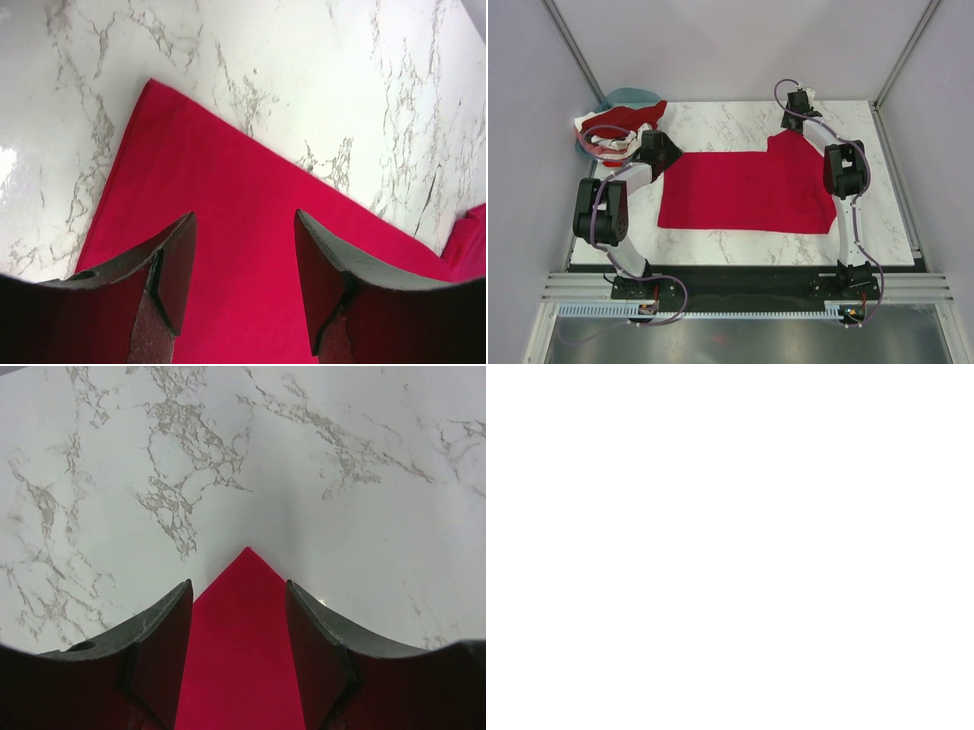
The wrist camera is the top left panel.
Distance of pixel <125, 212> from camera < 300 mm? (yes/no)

Yes

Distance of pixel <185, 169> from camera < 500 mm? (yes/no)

Yes

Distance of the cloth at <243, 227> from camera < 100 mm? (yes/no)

No

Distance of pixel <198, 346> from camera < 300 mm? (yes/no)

Yes

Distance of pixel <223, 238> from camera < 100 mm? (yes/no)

No

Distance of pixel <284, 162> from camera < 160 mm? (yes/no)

No

